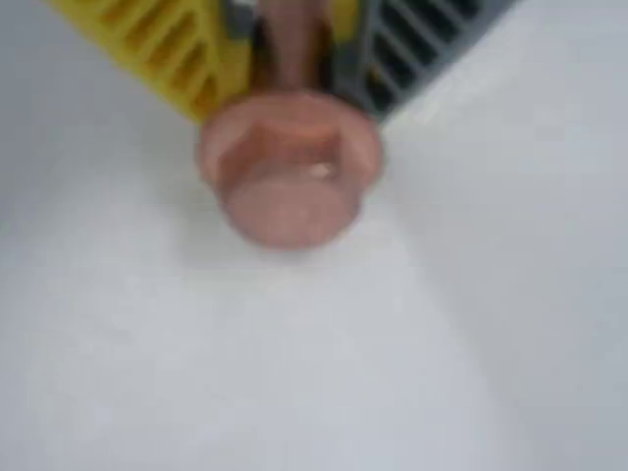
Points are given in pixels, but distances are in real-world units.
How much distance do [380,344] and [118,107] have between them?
0.10 meters

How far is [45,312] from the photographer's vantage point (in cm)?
12.9

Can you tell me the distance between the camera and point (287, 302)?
0.13 m

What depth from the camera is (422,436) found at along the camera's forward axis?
16.2 cm

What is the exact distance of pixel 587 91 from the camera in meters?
0.12

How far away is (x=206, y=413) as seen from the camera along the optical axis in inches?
5.87

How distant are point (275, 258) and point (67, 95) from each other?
0.216ft

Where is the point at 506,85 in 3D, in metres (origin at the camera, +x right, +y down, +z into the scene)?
(0.052, -0.037, 0.114)

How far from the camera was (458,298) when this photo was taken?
0.14 meters

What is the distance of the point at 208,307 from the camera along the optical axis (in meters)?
0.13

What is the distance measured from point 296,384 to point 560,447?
0.356 feet

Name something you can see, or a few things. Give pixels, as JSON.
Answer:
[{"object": "copper bolt", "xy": [288, 181]}]

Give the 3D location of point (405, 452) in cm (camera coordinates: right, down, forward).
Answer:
(3.8, 8.2, 16.5)

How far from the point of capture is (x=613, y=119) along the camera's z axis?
120 mm

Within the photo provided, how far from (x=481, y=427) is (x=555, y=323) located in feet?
0.16
